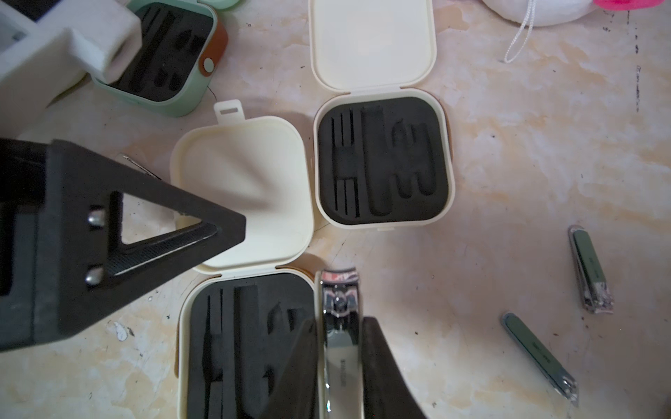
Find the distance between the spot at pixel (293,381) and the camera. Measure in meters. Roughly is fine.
0.07 m

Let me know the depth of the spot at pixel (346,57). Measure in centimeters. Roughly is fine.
22 cm

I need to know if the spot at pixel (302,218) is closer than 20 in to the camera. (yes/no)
Yes

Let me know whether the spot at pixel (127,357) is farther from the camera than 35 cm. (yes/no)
No

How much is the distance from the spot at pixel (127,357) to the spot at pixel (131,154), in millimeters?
169 mm

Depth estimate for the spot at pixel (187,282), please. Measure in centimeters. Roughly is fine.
20 cm

